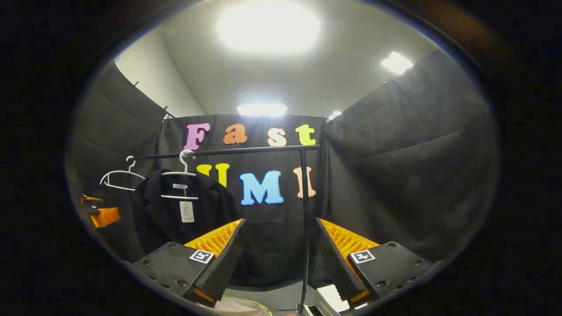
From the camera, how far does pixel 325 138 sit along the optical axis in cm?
130.5

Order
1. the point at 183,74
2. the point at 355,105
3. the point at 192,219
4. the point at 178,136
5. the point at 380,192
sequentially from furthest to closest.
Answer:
the point at 183,74 > the point at 178,136 > the point at 355,105 > the point at 380,192 > the point at 192,219

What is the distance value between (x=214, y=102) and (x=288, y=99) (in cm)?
154.4

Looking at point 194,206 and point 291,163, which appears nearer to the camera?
point 194,206

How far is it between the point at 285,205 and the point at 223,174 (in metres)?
0.57

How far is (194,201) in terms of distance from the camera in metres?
0.42

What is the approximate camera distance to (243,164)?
3.719ft

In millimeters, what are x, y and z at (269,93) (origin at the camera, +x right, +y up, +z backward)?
(-239, 1464, -2394)

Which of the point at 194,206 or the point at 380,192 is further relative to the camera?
the point at 380,192

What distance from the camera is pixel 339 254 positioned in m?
0.07

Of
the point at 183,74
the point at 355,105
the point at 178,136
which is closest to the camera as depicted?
the point at 355,105

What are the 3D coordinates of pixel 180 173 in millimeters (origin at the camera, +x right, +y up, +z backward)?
(-348, -48, -392)

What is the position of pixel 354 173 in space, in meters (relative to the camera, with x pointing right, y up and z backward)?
(0.511, -0.098, -0.900)

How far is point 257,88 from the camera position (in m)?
2.23

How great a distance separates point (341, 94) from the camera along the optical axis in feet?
7.62

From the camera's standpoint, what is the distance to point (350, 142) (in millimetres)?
937

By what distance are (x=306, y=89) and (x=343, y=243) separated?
2747mm

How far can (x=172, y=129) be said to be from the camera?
44.23 inches

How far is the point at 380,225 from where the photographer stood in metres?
0.58

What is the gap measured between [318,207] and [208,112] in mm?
3100

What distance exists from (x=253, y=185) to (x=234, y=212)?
560 millimetres

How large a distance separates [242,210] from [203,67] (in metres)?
2.40
